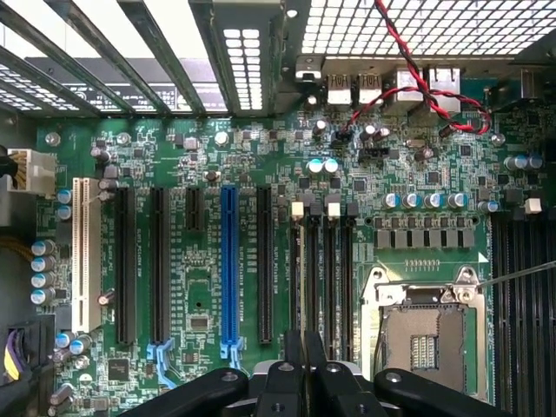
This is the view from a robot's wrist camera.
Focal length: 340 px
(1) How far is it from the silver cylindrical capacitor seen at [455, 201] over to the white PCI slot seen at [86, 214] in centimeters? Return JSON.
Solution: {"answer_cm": 21.3}
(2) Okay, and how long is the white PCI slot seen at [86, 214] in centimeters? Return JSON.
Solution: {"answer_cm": 8.5}
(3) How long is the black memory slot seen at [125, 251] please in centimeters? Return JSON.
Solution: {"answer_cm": 9.0}
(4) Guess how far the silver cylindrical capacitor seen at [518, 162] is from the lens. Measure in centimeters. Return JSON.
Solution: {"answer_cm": 20.4}
